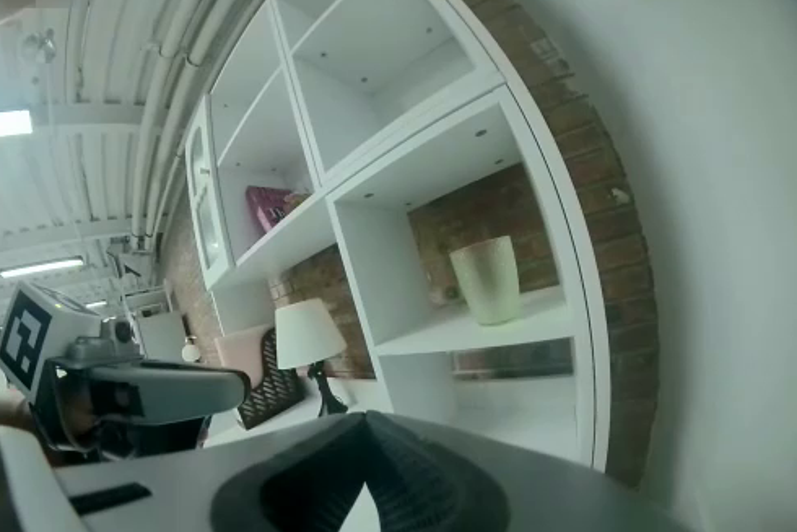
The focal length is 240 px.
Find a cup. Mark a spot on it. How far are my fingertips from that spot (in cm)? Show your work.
Where the fingertips would meet: pixel (352, 408), depth ≈ 10.7 cm
Cup: pixel (487, 282), depth ≈ 26.4 cm
Forward = object depth − fingertip depth = 26.4 − 10.7 = 15.7 cm
Right of the fingertips ≈ 14.3 cm
Down from the fingertips ≈ -6.5 cm
Distance = √(forward² + right² + down²) = √(15.7² + 14.3² + (-6.5)²) = 22.2 cm
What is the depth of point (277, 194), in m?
0.708
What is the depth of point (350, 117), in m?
0.440
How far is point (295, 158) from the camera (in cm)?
72.5
